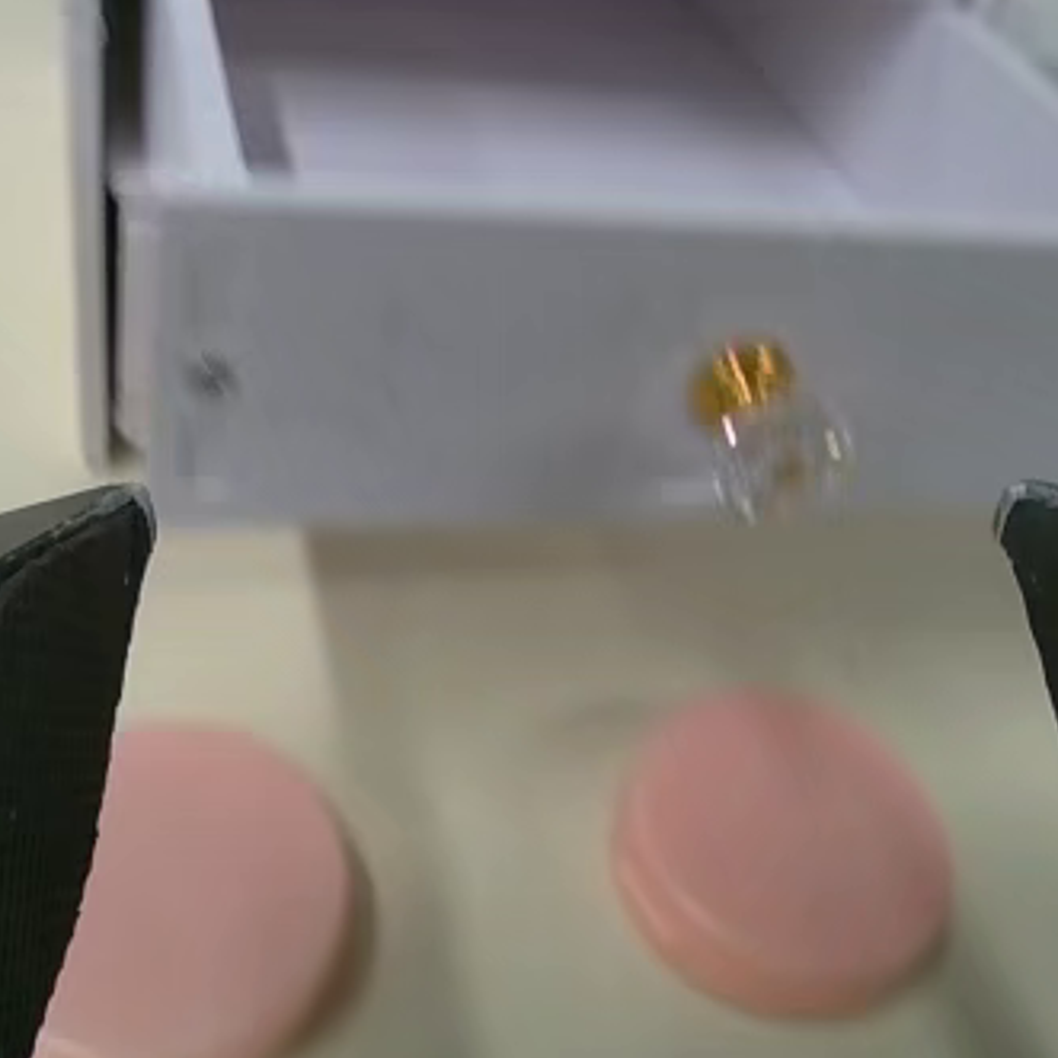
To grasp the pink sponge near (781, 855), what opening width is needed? 53 mm
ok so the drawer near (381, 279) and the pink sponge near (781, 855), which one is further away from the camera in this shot the pink sponge
